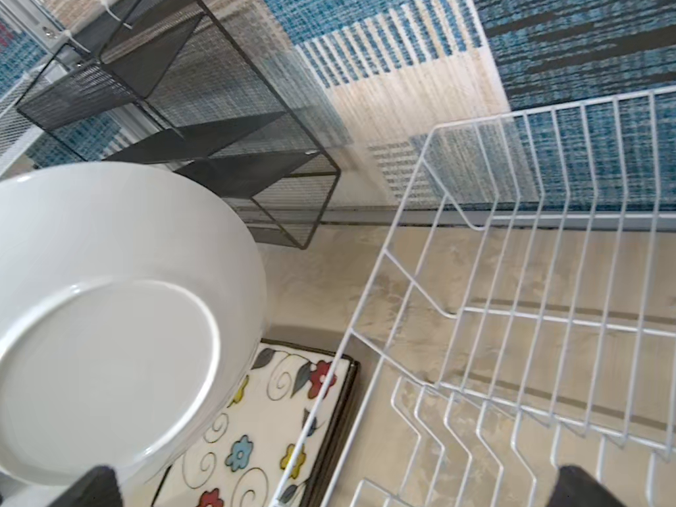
The spot at pixel (607, 178) appears at a camera distance of 45.5 cm.
The spot at pixel (85, 30) appears at a camera distance of 59.3 cm.
The spot at pixel (81, 2) appears at a camera distance of 61.9 cm.
The spot at pixel (640, 355) appears at a camera distance of 37.6 cm.
The spot at pixel (58, 25) appears at a camera distance of 68.7 cm.
